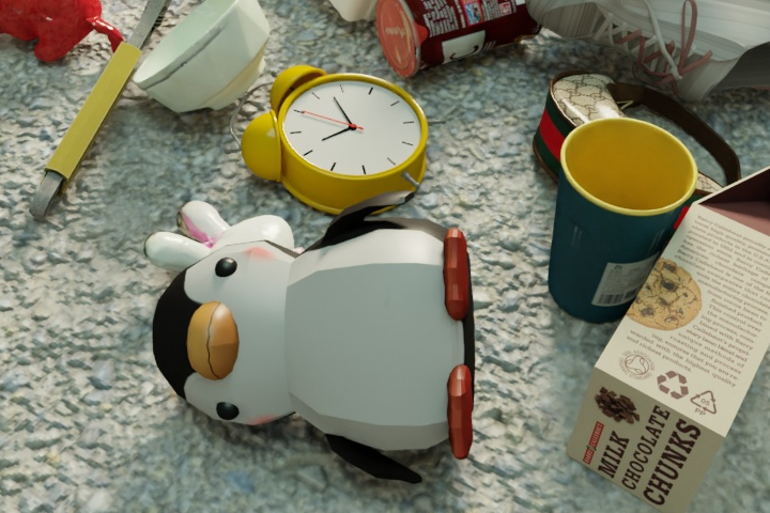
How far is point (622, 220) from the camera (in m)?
0.573
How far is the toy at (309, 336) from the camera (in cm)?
57.3
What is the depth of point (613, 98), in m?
0.673
